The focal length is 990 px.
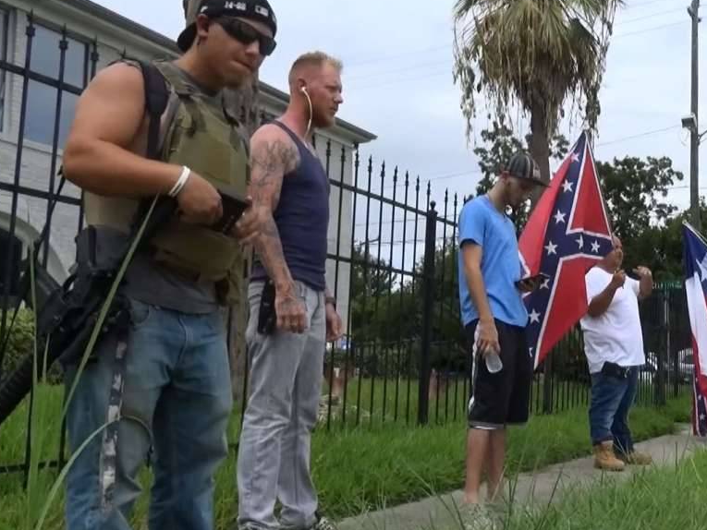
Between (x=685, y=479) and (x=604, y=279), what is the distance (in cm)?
272

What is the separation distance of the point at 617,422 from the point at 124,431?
547cm

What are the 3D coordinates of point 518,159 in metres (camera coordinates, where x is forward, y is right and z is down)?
(4.63, 0.78, -0.50)

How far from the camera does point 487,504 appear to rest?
123 inches

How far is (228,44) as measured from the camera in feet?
8.44

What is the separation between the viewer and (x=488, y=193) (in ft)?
15.6

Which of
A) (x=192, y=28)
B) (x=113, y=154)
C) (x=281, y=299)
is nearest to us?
(x=113, y=154)

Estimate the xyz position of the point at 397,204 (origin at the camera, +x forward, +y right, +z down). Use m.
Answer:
(6.95, 0.31, -0.43)

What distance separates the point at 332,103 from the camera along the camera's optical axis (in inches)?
156

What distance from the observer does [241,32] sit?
256 cm

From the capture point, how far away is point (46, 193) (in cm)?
459

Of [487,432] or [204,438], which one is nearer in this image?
[204,438]

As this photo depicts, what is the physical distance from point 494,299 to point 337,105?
1191mm

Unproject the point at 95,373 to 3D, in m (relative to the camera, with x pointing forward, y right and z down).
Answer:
(2.33, -0.60, 0.25)

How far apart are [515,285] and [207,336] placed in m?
2.30

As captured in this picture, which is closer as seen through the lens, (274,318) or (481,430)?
(274,318)

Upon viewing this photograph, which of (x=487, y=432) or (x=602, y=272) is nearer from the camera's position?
(x=487, y=432)

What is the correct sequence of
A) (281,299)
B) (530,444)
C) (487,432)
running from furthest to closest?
(530,444)
(487,432)
(281,299)

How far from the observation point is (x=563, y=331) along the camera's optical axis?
20.3 feet

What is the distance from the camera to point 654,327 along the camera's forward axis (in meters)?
11.8

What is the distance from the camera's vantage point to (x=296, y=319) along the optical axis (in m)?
3.47

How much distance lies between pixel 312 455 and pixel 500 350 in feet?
4.28

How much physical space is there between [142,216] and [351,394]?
6251 mm
